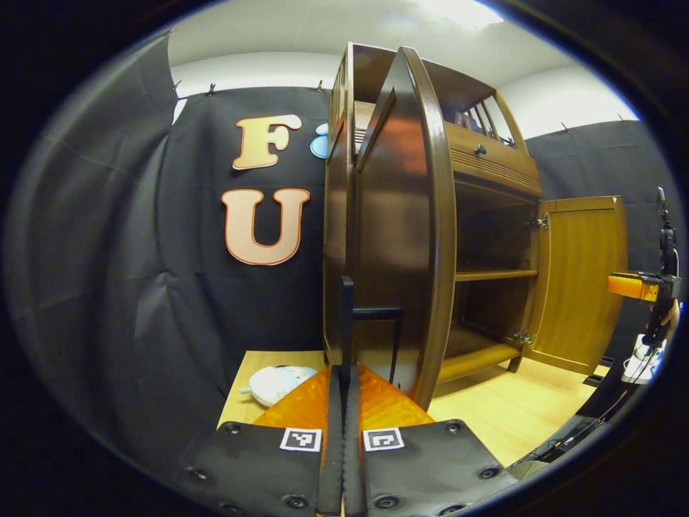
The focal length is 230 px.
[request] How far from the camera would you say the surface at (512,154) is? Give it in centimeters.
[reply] The depth is 42.6 cm.
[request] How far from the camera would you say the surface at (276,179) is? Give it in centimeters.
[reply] The depth is 80.8 cm.
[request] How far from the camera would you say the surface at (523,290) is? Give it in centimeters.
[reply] The depth is 52.2 cm.
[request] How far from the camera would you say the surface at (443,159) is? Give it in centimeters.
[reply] The depth is 13.6 cm.
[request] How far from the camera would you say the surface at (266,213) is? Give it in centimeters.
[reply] The depth is 80.0 cm.
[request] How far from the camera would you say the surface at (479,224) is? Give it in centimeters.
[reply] The depth is 73.4 cm.
